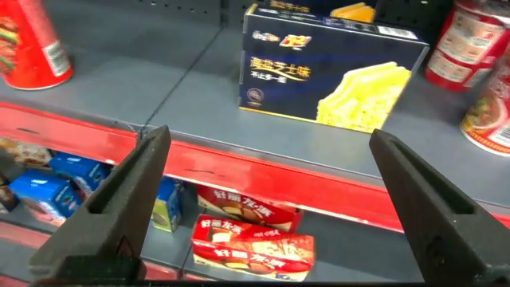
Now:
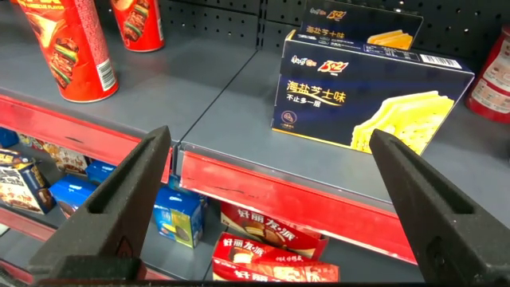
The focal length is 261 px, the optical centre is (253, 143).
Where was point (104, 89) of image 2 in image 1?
[56, 74]
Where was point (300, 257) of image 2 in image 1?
[277, 231]
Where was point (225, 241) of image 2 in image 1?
[203, 222]
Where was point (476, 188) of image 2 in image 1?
[431, 153]
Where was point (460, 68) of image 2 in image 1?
[415, 38]
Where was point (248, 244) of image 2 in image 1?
[226, 223]
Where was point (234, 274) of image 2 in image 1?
[214, 253]
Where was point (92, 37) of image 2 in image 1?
[33, 16]
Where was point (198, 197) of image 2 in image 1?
[172, 182]
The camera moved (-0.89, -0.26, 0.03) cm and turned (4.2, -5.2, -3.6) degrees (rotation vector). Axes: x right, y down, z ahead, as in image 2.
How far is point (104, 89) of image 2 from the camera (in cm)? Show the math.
Same point in image 1: (56, 74)
Lens distortion: small
Corrected for the turn = (56, 74) rotated by (-4.2, 5.2, 3.6) degrees = (97, 87)
Parallax in x = 97 - 104 = -7 px, too small to triangulate
Estimated depth: about 32.4 cm
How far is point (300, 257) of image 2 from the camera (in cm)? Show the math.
Same point in image 1: (277, 231)
Lens distortion: small
Corrected for the turn = (277, 231) rotated by (-4.2, 5.2, 3.6) degrees = (296, 256)
Parallax in x = 296 - 300 = -4 px, too small to triangulate
Estimated depth: about 52.2 cm
